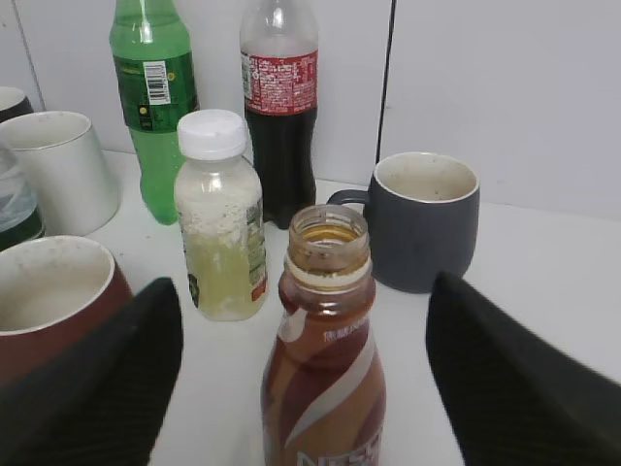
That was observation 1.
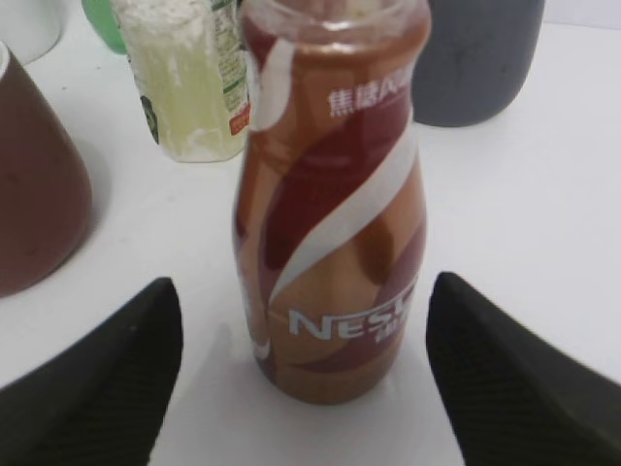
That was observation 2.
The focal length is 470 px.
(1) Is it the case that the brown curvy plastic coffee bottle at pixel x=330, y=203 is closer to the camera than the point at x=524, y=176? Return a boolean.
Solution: True
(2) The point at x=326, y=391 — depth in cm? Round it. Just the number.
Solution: 16
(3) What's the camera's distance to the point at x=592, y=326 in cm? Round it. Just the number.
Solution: 19
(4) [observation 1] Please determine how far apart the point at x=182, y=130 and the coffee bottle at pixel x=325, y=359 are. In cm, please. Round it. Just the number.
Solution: 16
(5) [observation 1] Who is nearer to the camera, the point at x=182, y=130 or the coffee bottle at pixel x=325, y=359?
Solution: coffee bottle at pixel x=325, y=359
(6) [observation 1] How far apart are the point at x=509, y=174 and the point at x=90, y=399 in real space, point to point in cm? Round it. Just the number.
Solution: 44
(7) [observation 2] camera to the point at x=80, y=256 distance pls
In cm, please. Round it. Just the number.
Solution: 21
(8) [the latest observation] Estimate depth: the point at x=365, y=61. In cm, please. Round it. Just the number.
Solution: 8
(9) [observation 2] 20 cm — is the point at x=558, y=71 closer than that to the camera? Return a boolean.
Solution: False
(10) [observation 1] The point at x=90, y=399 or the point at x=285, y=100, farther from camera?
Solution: point at x=285, y=100
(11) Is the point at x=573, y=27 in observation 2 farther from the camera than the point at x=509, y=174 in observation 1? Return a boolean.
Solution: False
